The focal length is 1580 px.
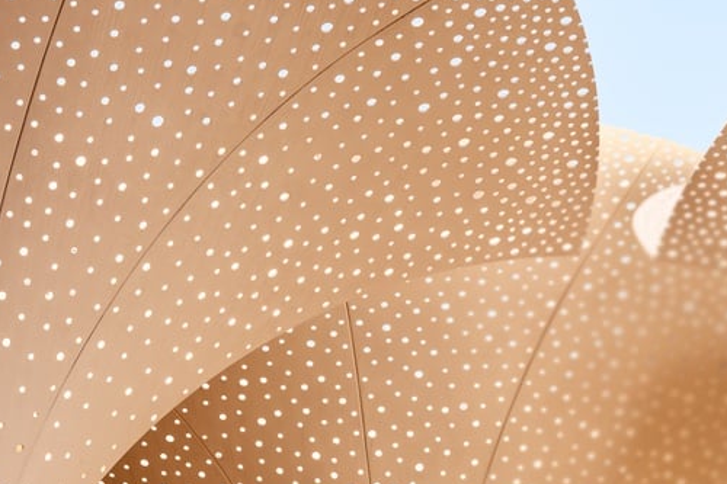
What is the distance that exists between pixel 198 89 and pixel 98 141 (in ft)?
2.04

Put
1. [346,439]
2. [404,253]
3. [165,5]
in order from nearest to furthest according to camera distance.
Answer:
[165,5] → [404,253] → [346,439]

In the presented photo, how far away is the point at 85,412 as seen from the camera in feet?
29.4

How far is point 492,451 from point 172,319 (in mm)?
4045

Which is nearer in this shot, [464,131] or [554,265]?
[464,131]

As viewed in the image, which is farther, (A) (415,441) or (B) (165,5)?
(A) (415,441)

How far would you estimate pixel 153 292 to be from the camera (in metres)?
9.16

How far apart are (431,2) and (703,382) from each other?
643 centimetres

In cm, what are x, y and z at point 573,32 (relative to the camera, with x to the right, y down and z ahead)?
(127, -127, 956)

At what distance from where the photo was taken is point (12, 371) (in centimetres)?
862

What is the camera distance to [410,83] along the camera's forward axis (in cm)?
942

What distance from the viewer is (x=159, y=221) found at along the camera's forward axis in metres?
9.03

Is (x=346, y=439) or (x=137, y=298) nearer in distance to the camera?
(x=137, y=298)

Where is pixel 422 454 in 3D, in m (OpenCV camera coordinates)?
(0.46, 1.65, 12.26)

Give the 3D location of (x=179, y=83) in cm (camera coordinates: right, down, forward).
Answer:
(-100, -86, 879)

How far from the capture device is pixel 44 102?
8.55 meters

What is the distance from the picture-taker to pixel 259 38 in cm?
884

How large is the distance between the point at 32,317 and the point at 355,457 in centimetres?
407

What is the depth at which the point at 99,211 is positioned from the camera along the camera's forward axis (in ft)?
28.9

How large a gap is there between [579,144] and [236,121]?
2.53 m

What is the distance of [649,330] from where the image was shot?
13.7 meters

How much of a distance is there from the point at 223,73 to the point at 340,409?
156 inches

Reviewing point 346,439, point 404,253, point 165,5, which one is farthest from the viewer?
point 346,439
